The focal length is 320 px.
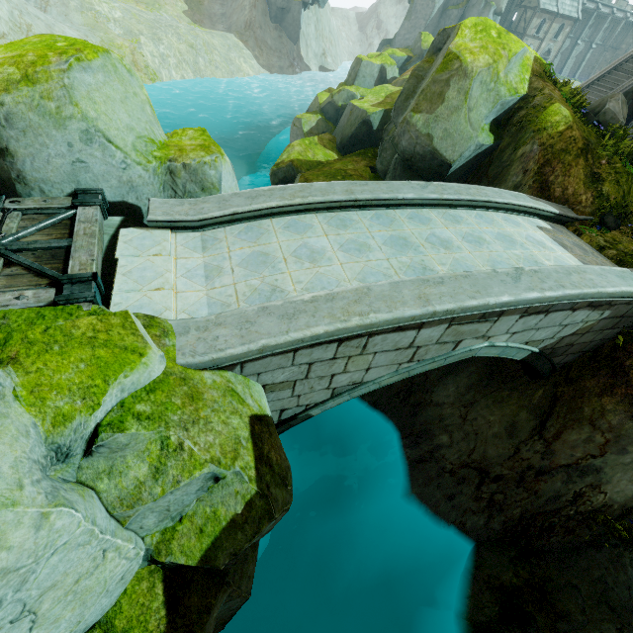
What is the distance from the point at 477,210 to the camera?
25.3 feet

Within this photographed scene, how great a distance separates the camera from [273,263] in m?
5.43

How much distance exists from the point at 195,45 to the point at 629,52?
4423 centimetres

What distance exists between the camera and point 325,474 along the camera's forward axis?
1278 centimetres

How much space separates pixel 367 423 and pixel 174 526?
1019 centimetres

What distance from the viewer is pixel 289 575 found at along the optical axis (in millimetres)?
10617

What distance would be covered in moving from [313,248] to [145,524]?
4.54 meters

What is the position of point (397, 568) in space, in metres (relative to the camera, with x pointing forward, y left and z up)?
(10.80, -2.75, -8.59)

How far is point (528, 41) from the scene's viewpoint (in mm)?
48844

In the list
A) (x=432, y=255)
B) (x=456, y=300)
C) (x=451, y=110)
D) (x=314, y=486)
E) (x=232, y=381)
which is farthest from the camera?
(x=314, y=486)

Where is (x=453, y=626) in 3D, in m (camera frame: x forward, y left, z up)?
(8.88, -3.84, -8.70)

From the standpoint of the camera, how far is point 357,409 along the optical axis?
13031 millimetres

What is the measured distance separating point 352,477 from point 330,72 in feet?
218

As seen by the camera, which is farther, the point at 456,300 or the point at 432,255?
the point at 432,255

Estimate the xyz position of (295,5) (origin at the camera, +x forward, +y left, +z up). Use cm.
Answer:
(4666, 313, 4585)

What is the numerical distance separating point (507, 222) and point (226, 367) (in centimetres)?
738

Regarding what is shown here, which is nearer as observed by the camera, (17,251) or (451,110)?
(17,251)

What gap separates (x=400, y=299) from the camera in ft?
14.9

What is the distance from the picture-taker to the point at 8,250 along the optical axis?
4.73 meters

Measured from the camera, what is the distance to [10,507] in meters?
2.15

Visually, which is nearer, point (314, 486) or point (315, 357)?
point (315, 357)

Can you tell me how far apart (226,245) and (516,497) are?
1054 centimetres

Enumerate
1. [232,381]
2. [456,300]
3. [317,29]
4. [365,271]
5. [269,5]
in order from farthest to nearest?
[317,29]
[269,5]
[365,271]
[456,300]
[232,381]
